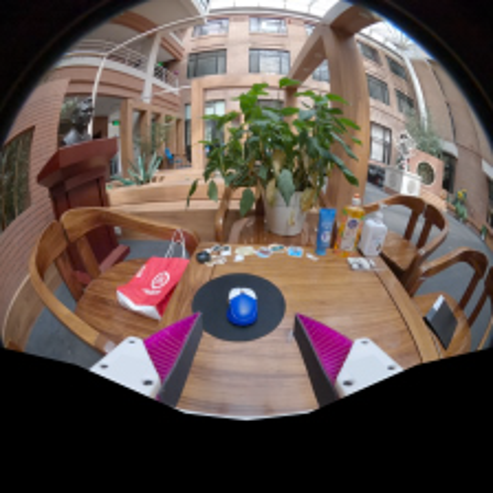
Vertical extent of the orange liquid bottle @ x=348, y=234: 16.7 centimetres
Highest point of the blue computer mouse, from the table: 4.9 centimetres
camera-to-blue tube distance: 56.0 centimetres
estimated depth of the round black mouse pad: 43.6 centimetres
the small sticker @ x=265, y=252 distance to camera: 63.3 centimetres
